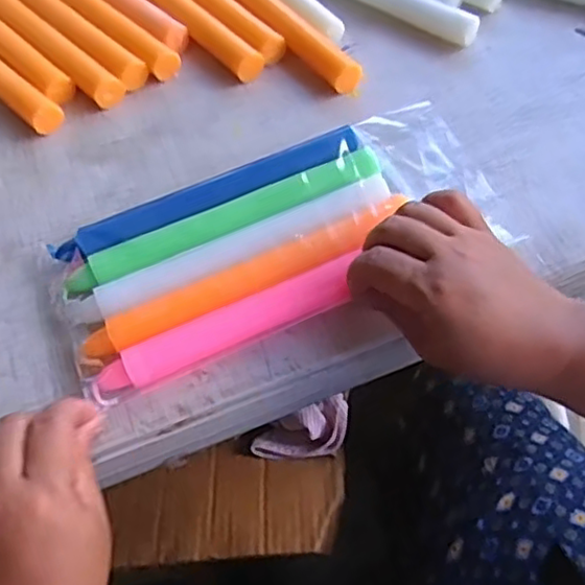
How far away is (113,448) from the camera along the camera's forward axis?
14.93 inches

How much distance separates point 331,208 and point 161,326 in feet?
0.405

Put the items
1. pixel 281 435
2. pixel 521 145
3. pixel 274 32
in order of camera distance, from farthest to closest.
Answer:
pixel 281 435
pixel 274 32
pixel 521 145

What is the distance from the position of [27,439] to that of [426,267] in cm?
20.4

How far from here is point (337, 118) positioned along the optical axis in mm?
483

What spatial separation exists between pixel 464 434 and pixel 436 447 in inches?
1.07

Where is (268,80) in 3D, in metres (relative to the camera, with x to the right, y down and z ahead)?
(-0.018, -0.159, 0.502)

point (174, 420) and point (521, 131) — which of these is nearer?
point (174, 420)

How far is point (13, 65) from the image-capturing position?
0.510 meters

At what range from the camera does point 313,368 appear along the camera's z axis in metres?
0.393

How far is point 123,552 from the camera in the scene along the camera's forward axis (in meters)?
0.576

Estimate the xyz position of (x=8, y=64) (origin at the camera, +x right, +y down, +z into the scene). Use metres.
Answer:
(-0.213, -0.172, 0.510)

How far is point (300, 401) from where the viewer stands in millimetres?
396

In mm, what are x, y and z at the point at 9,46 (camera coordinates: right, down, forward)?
(-216, -189, 519)

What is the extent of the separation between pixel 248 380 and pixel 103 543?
0.112 meters

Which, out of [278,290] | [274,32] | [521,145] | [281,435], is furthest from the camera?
[281,435]

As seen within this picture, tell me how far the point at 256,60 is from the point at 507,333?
0.942 ft

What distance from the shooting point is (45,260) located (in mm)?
429

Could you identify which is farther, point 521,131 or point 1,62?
point 1,62

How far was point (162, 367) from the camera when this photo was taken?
1.243 feet

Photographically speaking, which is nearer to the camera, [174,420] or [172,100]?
[174,420]

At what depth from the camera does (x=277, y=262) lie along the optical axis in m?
0.387

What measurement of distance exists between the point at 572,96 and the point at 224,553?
45.0 centimetres
